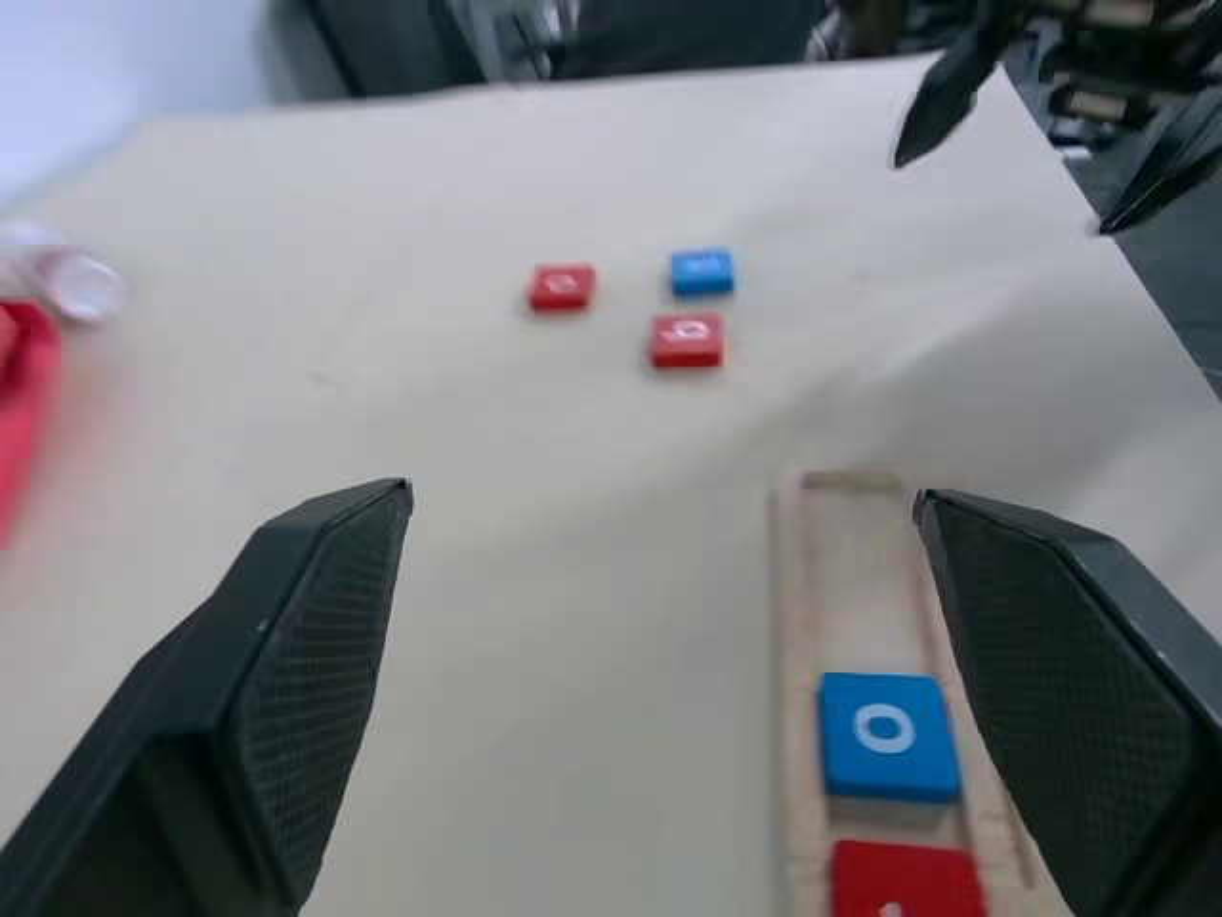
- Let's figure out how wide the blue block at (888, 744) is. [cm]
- around 3.1 cm
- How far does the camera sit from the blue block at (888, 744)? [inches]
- around 7.3 in
